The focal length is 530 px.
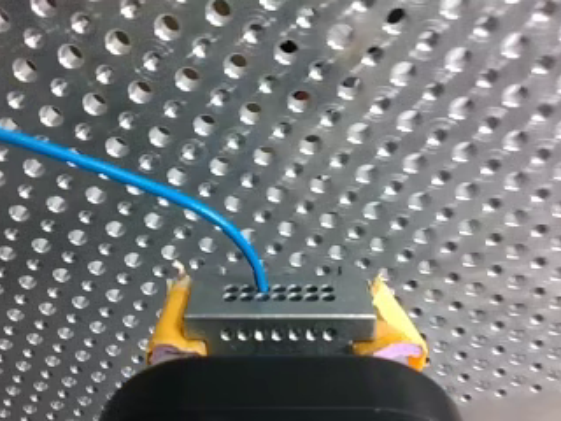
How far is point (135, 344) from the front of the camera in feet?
0.984

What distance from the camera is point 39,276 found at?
27.1cm

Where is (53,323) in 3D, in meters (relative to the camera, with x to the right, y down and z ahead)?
(-0.126, 0.063, 0.291)

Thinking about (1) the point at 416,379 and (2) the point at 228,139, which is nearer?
(1) the point at 416,379

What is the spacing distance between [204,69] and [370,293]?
0.389ft

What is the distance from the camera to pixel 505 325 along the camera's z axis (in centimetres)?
28.2

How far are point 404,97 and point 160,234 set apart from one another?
0.127 m

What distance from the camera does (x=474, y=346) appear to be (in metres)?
0.293

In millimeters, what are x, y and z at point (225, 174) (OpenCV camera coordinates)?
(-24, -16, 232)

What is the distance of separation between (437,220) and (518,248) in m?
0.044

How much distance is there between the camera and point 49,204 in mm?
246

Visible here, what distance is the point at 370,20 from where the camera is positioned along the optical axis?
0.633 ft

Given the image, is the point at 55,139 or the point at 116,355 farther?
the point at 116,355

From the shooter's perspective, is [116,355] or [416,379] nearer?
[416,379]

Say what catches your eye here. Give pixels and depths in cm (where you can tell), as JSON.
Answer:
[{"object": "blue cable", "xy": [74, 158]}, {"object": "grey connector", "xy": [279, 314], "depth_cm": 11.9}]

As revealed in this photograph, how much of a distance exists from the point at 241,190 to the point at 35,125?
9.0cm

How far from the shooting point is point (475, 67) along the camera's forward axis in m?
0.202

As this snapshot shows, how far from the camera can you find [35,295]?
279 mm
